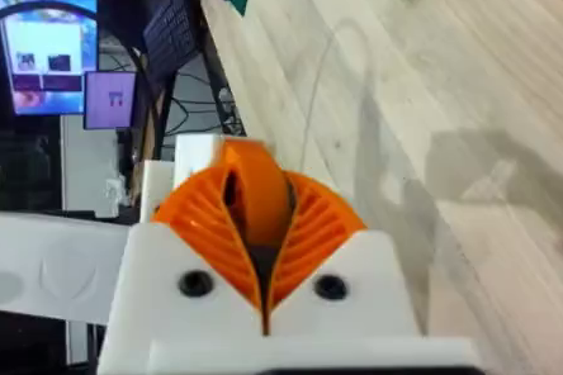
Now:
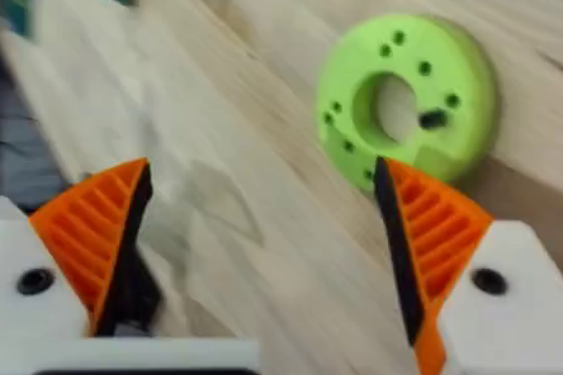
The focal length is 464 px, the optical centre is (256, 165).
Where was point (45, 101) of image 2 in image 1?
[243, 79]
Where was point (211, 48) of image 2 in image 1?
[555, 70]
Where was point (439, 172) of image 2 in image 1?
out of view
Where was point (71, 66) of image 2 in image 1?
[288, 47]
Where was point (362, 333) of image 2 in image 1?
out of view
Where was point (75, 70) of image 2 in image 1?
[292, 53]
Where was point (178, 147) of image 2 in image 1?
[438, 191]
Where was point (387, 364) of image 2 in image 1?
out of view
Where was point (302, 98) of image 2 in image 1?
out of view
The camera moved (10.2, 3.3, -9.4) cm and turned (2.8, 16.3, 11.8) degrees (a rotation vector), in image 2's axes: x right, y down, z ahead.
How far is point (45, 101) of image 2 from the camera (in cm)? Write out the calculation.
Match in image 1: (243, 79)
Lens distortion: small
Corrected for the turn = (243, 79) rotated by (-2.8, -16.3, -11.8) degrees = (91, 117)
Disparity in x = 91 - 45 = 46 px
Pixels from centre = 91 - 256 = -165 px
Depth = (focal length * move right - pixels from centre * move ahead) / disparity = (464 * 10.2 - (-165) * (-9.4)) / 46 = (4732.8 - 1551) / 46 = 3181.8 / 46 = 69.2 cm
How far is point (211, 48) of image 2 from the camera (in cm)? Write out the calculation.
Match in image 1: (555, 70)
Lens distortion: small
Corrected for the turn = (555, 70) rotated by (-2.8, -16.3, -11.8) degrees = (373, 64)
Disparity in x = 373 - 211 = 162 px
Pixels from centre = 373 - 256 = 117 px
Depth = (focal length * move right - pixels from centre * move ahead) / disparity = (464 * 10.2 - 117 * (-9.4)) / 162 = (4732.8 - (-1099.8)) / 162 = 5832.6 / 162 = 36.0 cm
